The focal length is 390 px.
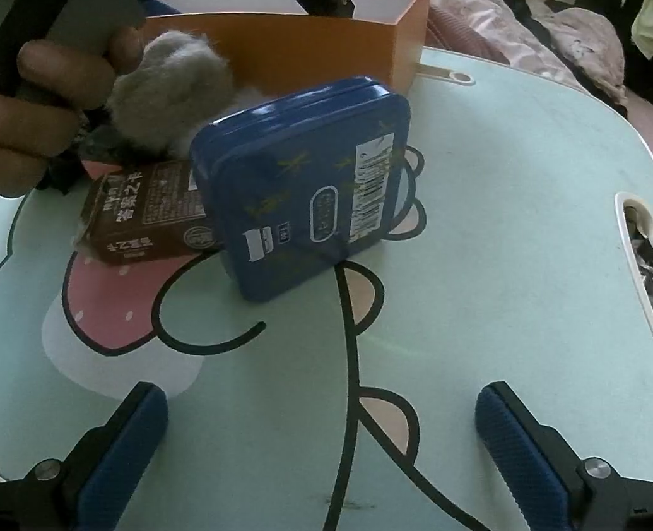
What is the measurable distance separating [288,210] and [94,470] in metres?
0.081

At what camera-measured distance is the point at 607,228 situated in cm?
15.6

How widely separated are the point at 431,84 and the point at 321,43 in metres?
0.111

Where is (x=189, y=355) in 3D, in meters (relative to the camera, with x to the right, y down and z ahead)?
(-0.045, 0.029, 0.120)

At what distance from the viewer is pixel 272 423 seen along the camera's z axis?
107 mm

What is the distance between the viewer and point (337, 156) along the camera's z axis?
0.330 feet

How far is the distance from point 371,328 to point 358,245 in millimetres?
30

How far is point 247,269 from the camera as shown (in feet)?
0.371

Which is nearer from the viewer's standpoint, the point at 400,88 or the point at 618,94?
the point at 400,88

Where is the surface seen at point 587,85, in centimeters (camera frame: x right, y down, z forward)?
(46.5, -32.3, 52.2)

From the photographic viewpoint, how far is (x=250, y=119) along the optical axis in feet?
0.295

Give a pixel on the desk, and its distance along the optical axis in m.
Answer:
(479, 247), 0.148 m

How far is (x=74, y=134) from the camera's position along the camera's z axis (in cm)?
9.6

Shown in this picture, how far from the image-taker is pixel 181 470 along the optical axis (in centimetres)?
9.7

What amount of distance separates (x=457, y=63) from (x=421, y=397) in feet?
0.816

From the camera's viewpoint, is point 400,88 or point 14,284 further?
point 400,88

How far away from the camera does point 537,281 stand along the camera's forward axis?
13.8 centimetres

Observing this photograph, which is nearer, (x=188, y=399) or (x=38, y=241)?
(x=188, y=399)
